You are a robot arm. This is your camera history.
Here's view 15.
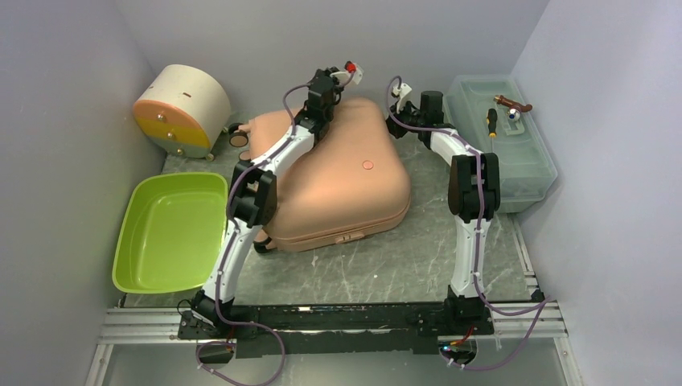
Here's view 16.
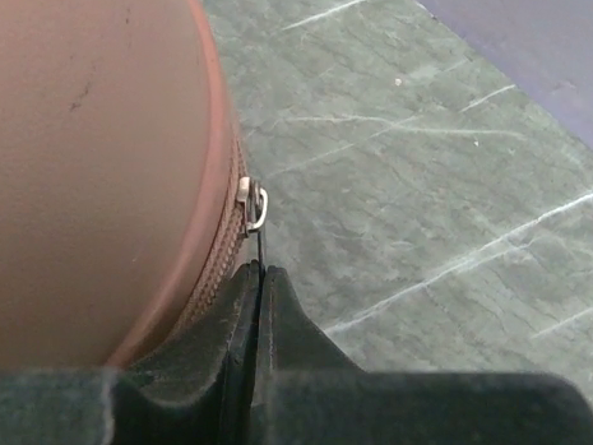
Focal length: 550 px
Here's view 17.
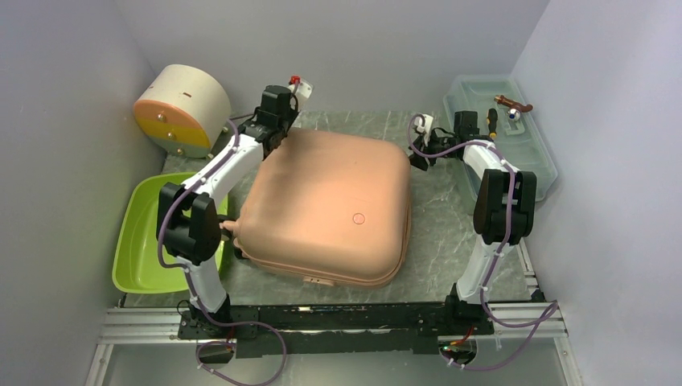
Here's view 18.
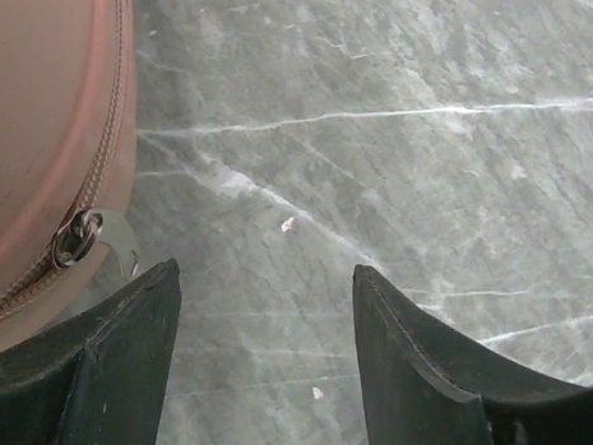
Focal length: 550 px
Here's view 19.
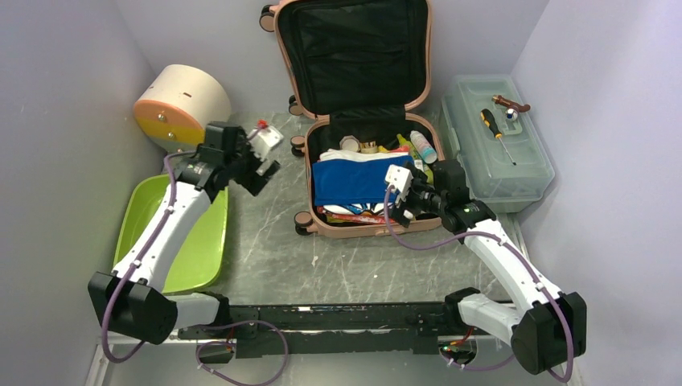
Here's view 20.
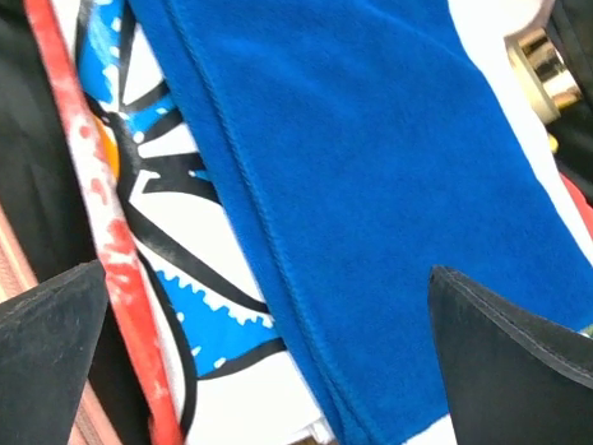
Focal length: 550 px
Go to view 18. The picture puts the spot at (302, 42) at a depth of 27.9 cm.
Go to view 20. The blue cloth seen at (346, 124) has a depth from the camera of 23.4 cm.
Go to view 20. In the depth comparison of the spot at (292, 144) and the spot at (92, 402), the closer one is the spot at (92, 402).
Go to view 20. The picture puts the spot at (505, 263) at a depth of 25.6 cm.
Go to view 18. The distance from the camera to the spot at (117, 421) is 9.4 cm.
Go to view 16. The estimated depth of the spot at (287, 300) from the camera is 11.4 cm.
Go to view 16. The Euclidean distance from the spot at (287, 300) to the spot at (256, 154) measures 16.2 cm.
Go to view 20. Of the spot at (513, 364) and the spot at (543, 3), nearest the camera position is the spot at (513, 364).
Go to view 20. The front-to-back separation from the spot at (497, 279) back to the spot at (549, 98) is 9.3 cm.
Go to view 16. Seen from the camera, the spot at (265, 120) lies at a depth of 27.3 cm.
